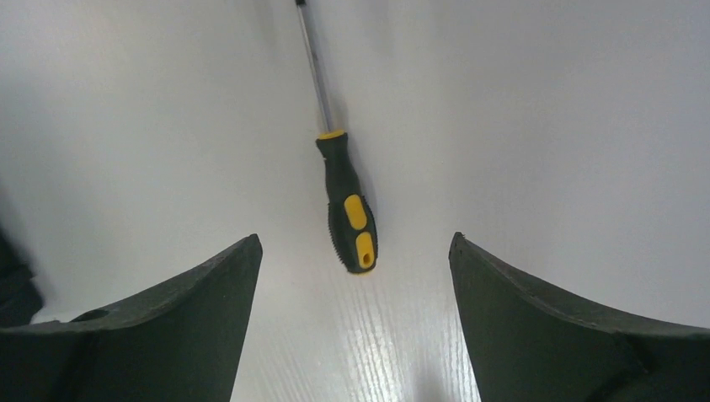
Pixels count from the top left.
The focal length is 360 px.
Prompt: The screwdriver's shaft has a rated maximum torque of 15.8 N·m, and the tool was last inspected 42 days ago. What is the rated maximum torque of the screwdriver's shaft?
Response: The rated maximum torque of the screwdriver's shaft is 15.8 N·m.

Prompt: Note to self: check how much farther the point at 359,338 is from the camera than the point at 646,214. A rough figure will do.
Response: Roughly 5 centimetres

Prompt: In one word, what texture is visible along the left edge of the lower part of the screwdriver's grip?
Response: Ridged

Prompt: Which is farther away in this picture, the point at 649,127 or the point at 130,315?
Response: The point at 649,127

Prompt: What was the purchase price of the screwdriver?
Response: The purchase price of the screwdriver cannot be determined from the photo.

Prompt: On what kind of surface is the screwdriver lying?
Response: The screwdriver is lying on a plain, pale surface.

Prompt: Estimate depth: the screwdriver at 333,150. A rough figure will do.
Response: Roughly 19 centimetres

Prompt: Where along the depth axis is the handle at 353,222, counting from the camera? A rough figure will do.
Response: Roughly 20 centimetres

